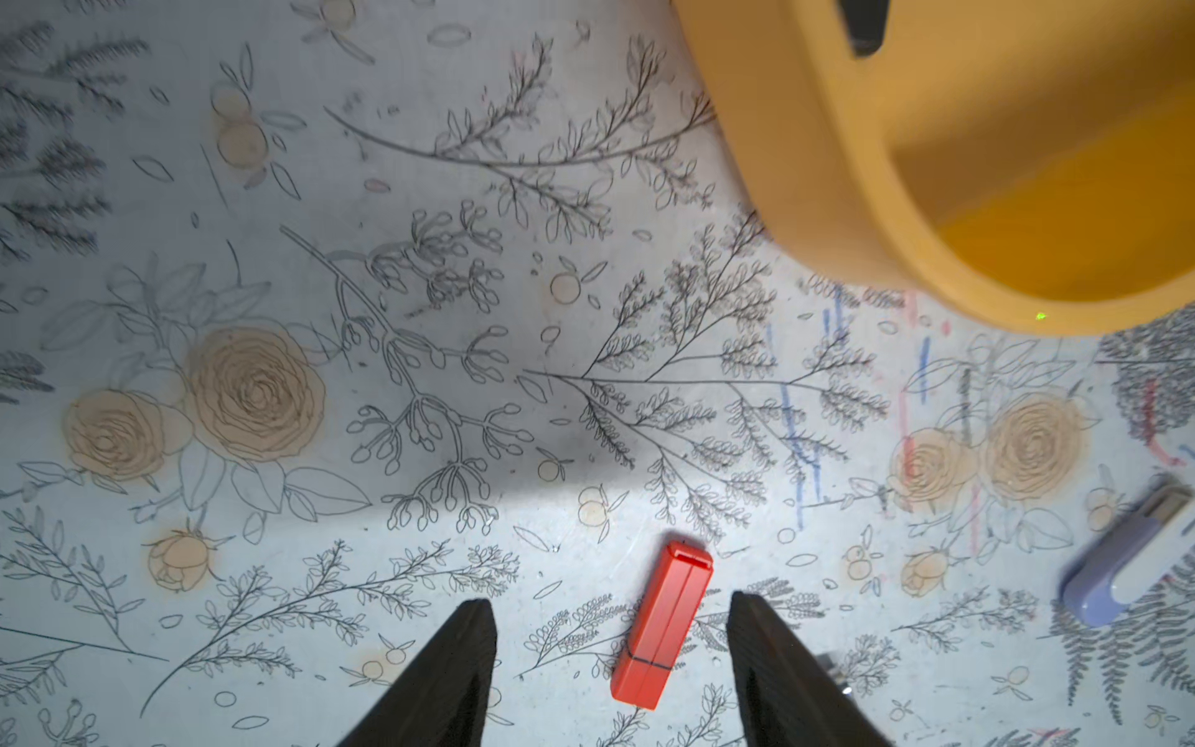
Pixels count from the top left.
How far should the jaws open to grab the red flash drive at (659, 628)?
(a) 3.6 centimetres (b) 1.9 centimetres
b

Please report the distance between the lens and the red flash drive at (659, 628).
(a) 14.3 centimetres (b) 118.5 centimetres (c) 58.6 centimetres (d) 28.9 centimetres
a

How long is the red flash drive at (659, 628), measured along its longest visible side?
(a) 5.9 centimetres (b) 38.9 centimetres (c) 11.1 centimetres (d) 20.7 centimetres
a

